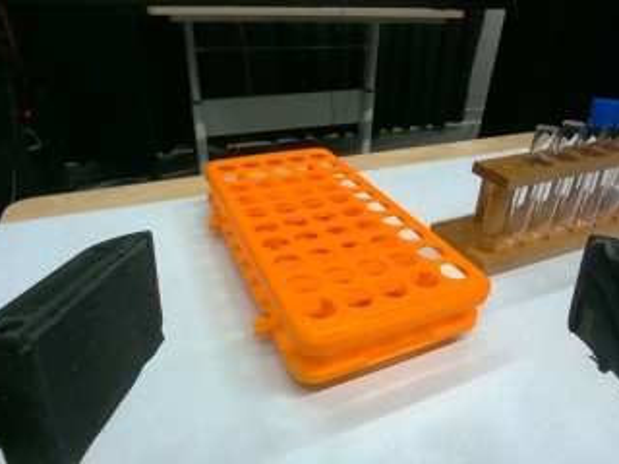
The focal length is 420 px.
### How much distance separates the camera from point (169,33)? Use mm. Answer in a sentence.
The distance from the camera to point (169,33) is 1925 mm.

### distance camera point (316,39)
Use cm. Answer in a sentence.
The depth of point (316,39) is 199.4 cm.

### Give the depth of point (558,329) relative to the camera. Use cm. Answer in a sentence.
From where the picture was taken, point (558,329) is about 27.6 cm away.

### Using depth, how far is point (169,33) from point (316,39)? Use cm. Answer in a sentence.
Taking depth into account, point (169,33) and point (316,39) are 67.3 cm apart.

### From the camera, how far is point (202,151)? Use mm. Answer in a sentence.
In camera coordinates, point (202,151) has a depth of 1732 mm.

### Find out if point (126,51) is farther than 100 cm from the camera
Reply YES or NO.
YES.

